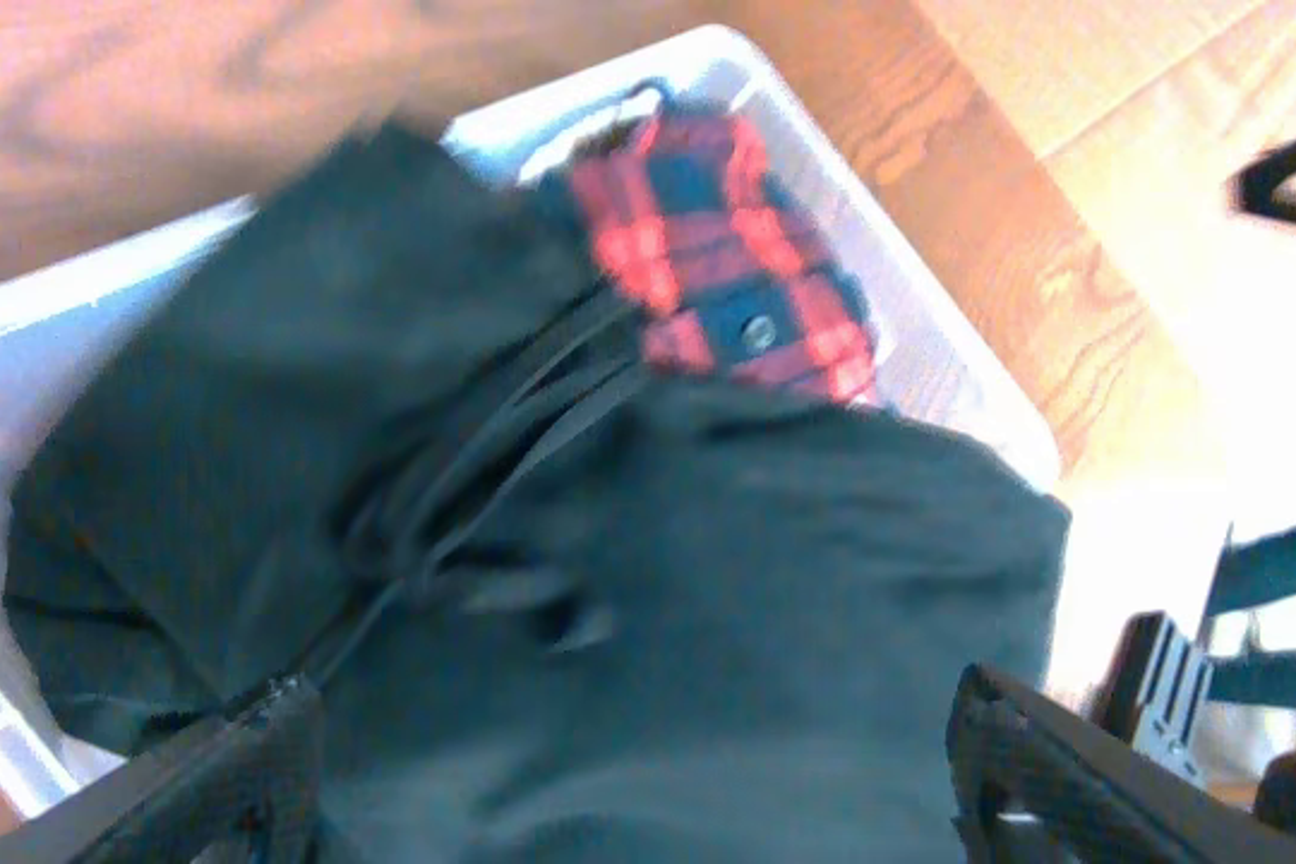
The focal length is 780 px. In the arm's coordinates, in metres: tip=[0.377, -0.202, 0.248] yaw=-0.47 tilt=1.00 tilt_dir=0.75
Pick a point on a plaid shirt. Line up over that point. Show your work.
Plaid shirt: pixel (711, 250)
Going straight down, the gripper lands at: (294, 771)
Error right in the image ≈ 0.098 m
Error up in the image ≈ 0.183 m
Image right, in the arm's axes = (cos(yaw), sin(yaw)) = (cos(-0.47), sin(-0.47)) = (0.892, -0.453)
Image up, in the arm's axes = (-sin(yaw), cos(yaw)) = (0.453, 0.892)
Move = error right · image right + error up · image up = 0.098 · (0.892, -0.453) + 0.183 · (0.453, 0.892) = (0.170, 0.119) m
New position = tip + move = (0.377, -0.202) + (0.170, 0.119) = (0.547, -0.083) m
Length of the move = √(0.170² + 0.119²) = 0.208 m
Already lined up (within 0.02 m)? 0.208 ≥ 0.02, so no
